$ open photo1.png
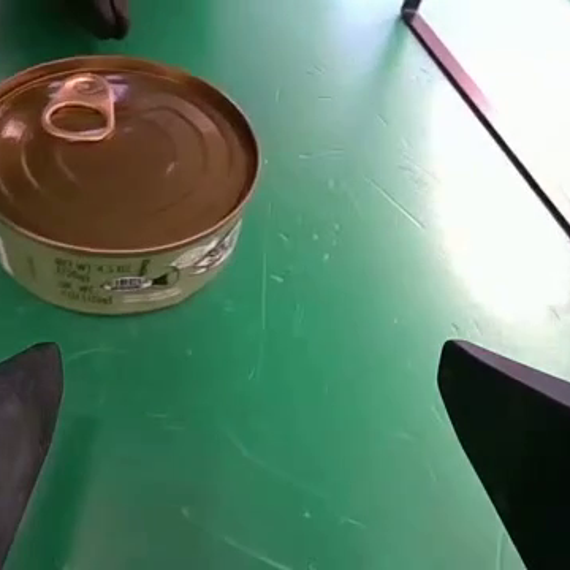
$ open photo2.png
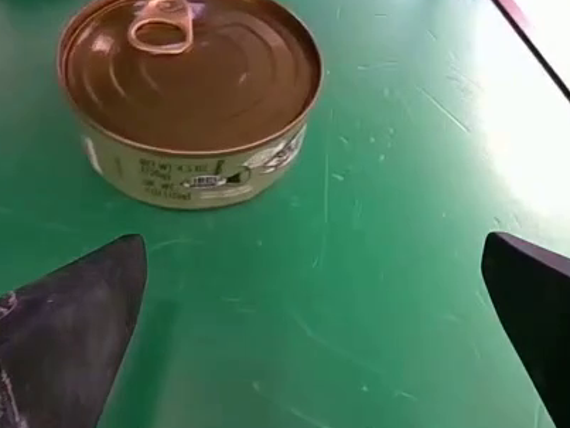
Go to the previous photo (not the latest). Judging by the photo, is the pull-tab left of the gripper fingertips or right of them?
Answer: left
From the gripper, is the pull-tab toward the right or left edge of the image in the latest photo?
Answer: left
